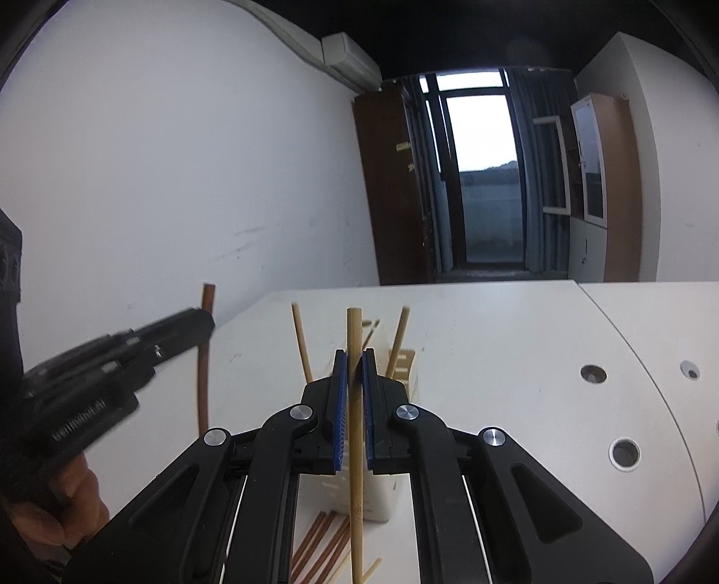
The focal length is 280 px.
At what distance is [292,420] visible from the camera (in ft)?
0.251

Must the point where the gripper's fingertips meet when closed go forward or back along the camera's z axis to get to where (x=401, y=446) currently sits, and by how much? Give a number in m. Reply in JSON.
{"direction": "back", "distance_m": 0.058}

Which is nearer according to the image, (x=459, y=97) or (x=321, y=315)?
(x=321, y=315)

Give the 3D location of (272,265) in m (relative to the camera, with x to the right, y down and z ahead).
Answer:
(-0.394, -0.133, 1.202)

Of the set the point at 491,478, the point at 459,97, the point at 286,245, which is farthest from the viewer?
the point at 459,97

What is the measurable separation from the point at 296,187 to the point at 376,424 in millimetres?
1434

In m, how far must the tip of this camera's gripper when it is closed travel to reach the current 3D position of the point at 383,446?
0.059

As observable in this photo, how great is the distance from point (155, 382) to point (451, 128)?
3248mm

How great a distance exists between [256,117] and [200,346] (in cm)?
129.4

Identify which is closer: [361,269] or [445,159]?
[361,269]

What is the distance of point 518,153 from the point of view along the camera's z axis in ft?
7.581

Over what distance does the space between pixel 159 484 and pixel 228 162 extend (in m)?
1.147

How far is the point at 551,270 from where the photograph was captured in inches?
97.51

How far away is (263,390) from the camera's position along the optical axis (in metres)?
0.510

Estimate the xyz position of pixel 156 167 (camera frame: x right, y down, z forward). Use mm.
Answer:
(-653, -408, 634)

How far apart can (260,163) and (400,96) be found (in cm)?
139.8

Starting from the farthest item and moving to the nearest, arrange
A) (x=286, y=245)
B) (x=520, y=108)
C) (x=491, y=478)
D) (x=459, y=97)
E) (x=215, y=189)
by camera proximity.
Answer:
1. (x=459, y=97)
2. (x=520, y=108)
3. (x=286, y=245)
4. (x=215, y=189)
5. (x=491, y=478)

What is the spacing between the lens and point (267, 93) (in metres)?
1.047

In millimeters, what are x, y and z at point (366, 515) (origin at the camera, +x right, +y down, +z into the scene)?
(7, 245, 234)

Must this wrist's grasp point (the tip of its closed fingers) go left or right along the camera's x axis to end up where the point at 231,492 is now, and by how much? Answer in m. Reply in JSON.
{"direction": "left", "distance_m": 0.038}

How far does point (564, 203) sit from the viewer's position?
2.103 metres

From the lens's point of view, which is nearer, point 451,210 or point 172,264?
point 172,264

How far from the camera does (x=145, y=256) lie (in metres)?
0.645

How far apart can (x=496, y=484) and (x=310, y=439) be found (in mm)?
55

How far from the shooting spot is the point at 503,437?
0.213 ft

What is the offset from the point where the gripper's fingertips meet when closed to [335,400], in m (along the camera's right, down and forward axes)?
(-0.010, -0.001, -0.040)

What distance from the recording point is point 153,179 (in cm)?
63.4
